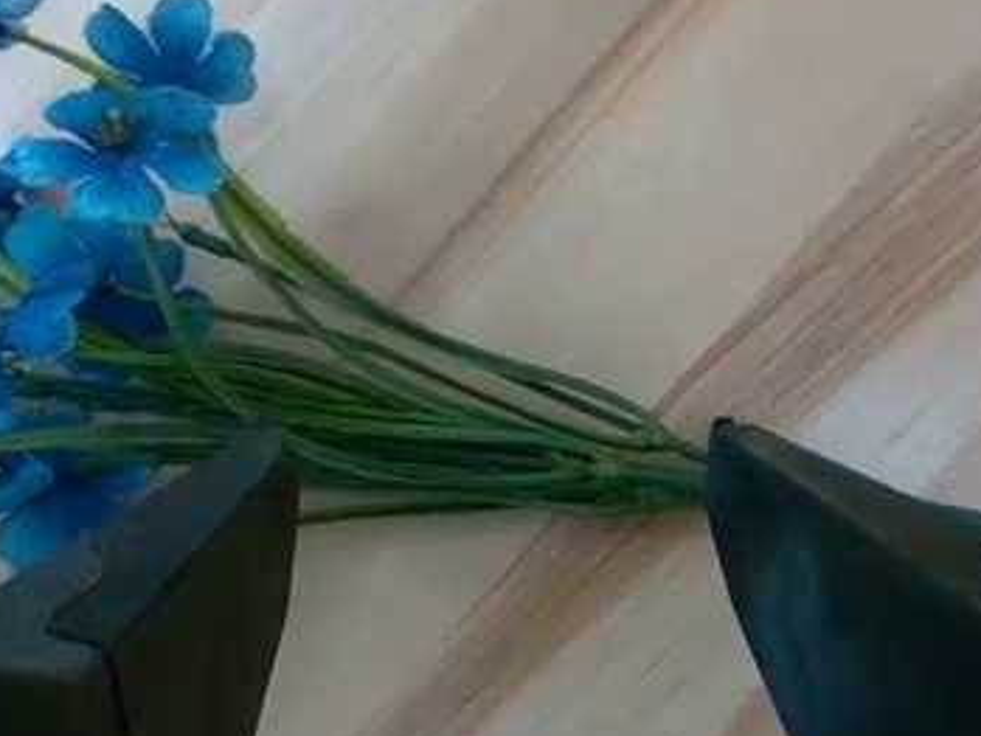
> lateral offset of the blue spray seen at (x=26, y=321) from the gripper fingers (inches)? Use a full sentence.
The lateral move that lines the hand up with the blue spray seen at (x=26, y=321) is 3.3 in to the left.
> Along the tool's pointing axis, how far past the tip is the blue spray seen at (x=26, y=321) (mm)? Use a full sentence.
The approach-axis offset between the TCP and the blue spray seen at (x=26, y=321) is 62 mm.
